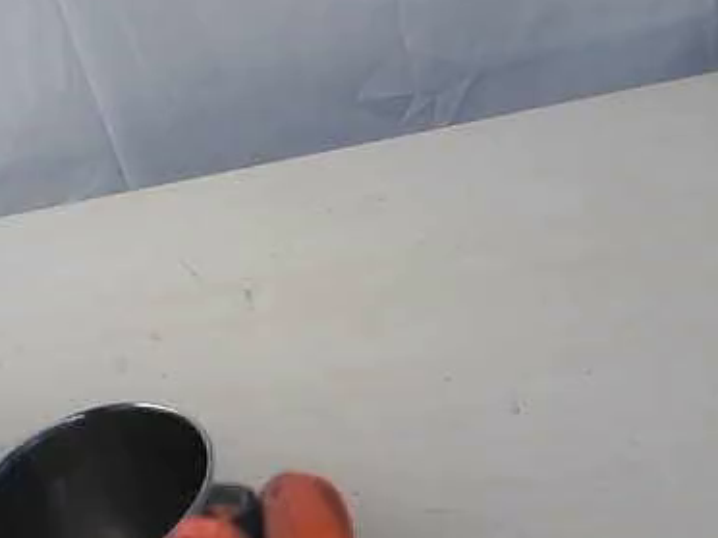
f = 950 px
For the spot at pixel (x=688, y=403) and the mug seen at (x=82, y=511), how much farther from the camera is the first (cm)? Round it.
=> 6 cm
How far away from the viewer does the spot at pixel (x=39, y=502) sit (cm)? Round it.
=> 34 cm
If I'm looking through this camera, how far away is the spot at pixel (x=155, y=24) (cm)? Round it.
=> 69 cm
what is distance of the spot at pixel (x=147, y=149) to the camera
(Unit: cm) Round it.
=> 74 cm
